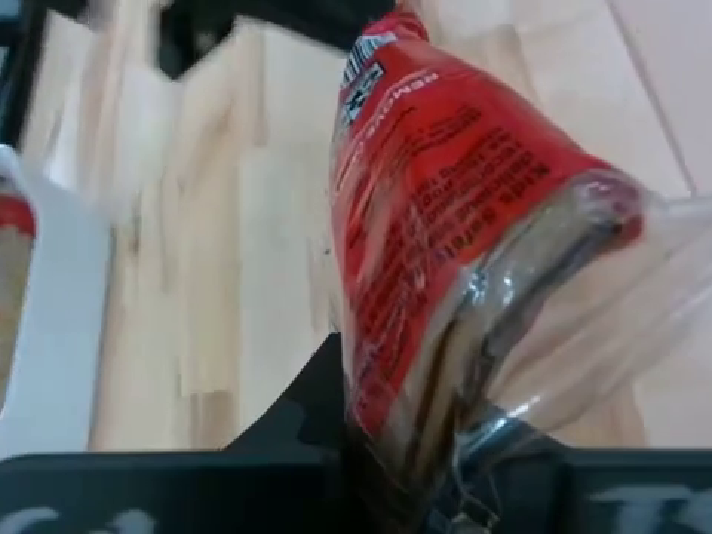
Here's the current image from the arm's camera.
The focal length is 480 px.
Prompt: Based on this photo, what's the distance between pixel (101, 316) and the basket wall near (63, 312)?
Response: 3.1 centimetres.

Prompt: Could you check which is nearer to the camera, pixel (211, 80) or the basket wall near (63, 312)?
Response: The basket wall near (63, 312).

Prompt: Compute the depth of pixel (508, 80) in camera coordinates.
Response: 26.3 centimetres.

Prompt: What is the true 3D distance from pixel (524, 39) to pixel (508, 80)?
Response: 2.8 centimetres.

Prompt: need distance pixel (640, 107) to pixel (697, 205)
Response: 5.6 centimetres.

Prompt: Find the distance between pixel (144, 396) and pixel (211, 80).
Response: 22.8 centimetres.

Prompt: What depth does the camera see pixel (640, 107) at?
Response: 23.2 centimetres.

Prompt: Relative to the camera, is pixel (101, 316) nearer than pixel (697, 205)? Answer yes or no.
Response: No.

